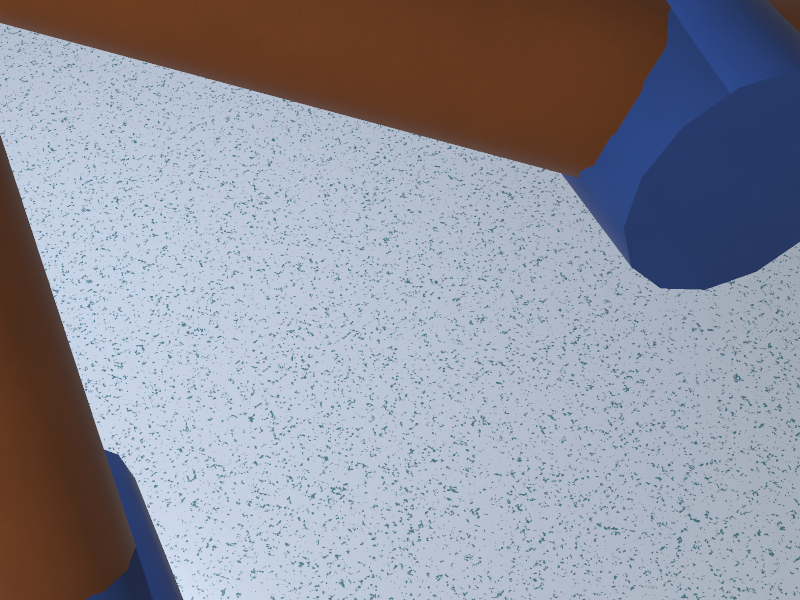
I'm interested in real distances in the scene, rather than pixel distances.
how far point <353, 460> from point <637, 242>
484 millimetres.
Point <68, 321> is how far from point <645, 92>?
652 millimetres.
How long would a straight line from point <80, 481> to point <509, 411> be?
452 millimetres.
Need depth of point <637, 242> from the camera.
596 millimetres.
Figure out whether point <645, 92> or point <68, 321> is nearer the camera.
Point <645, 92>.
